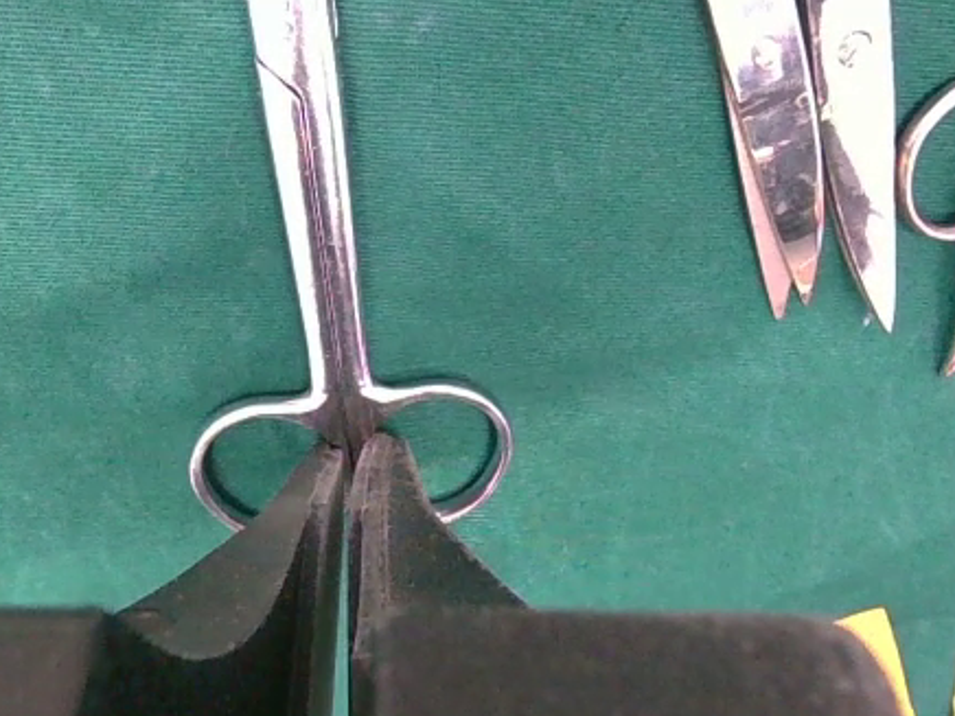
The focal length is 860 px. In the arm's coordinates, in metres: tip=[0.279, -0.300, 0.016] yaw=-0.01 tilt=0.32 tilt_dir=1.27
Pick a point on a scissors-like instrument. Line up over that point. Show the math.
Scissors-like instrument: at (809, 90)
Where the gripper would land: (354, 459)
Gap right in the image ≈ 0.063 m
Gap up in the image ≈ 0.065 m
Image right, in the arm's axes = (cos(yaw), sin(yaw)) = (cos(-0.01), sin(-0.01)) = (1.000, -0.010)
Image up, in the arm's axes = (-sin(yaw), cos(yaw)) = (0.010, 1.000)
Move = gap right × image right + gap up × image up = 0.063 × (1.000, -0.010) + 0.065 × (0.010, 1.000) = (0.064, 0.064) m
Goal = tip + move = (0.279, -0.300) + (0.064, 0.064) = (0.343, -0.236) m
Distance to move = √(0.064² + 0.064²) = 0.091 m
Lined up already (within 0.02 m)? 0.091 ≥ 0.02, so no
